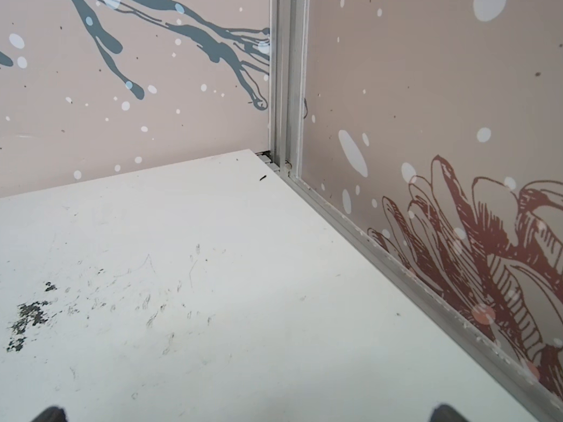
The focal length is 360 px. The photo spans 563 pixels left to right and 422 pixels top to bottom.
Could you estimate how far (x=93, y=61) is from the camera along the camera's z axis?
0.412 m

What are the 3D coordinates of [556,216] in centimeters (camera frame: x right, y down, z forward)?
(17.8, 0.3, 25.4)

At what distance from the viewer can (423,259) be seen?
0.373m

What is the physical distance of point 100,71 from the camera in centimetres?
41.9

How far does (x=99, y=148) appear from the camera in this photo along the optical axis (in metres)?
0.454

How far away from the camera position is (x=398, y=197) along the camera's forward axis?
1.250 feet

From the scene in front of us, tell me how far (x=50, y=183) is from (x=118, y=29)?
199mm

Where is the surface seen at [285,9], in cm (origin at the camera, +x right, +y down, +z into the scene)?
(0.3, -24.0, 46.7)

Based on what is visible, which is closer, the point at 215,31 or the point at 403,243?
the point at 403,243

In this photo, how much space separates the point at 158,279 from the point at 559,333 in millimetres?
305

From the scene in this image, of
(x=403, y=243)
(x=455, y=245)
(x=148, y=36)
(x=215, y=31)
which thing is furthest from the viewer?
(x=215, y=31)

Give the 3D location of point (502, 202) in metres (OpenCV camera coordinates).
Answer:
(0.162, -0.006, 0.285)

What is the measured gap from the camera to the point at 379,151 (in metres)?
0.392

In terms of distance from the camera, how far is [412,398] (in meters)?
0.232

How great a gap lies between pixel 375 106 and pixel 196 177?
0.228 meters

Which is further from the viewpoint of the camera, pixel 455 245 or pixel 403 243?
pixel 403 243

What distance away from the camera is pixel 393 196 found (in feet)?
1.278

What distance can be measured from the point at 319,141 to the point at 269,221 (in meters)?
0.163

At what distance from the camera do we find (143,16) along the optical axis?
0.416 meters

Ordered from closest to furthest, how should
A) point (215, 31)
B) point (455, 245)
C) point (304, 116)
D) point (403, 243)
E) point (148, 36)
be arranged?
point (455, 245) < point (403, 243) < point (148, 36) < point (215, 31) < point (304, 116)

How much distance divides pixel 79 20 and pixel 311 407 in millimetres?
430

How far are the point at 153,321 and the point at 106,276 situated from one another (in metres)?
0.072

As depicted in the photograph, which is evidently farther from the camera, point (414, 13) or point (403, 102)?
point (403, 102)
